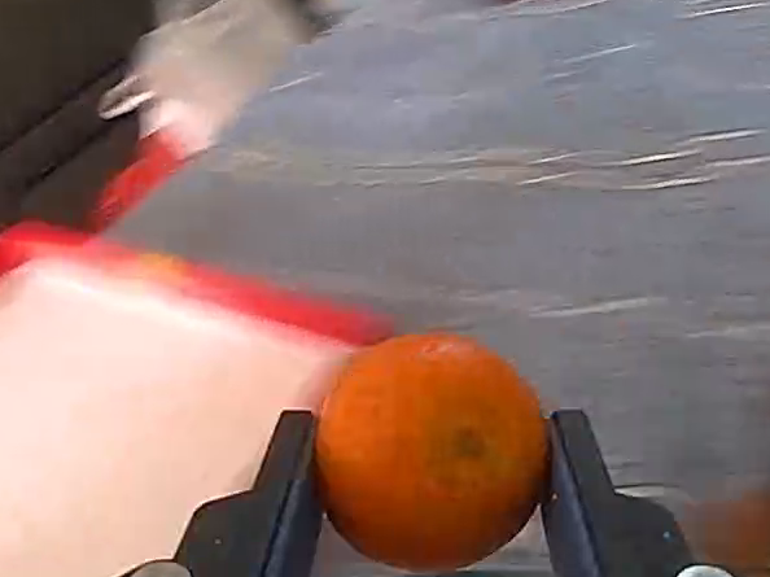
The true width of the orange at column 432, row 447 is 0.03 metres.
